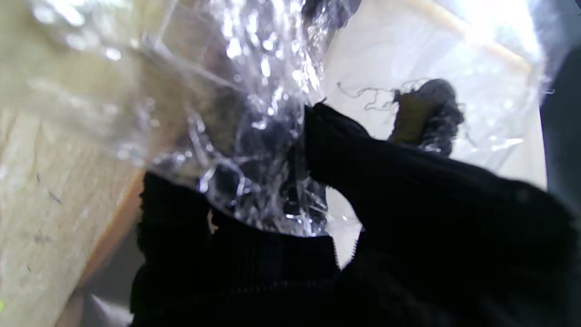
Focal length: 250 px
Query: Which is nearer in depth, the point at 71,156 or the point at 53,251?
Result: Going with the point at 71,156.
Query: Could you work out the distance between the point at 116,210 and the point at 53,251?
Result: I'd say 12.4 centimetres.
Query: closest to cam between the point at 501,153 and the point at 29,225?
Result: The point at 29,225 is closest.
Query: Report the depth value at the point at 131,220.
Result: Close to 42.3 centimetres.
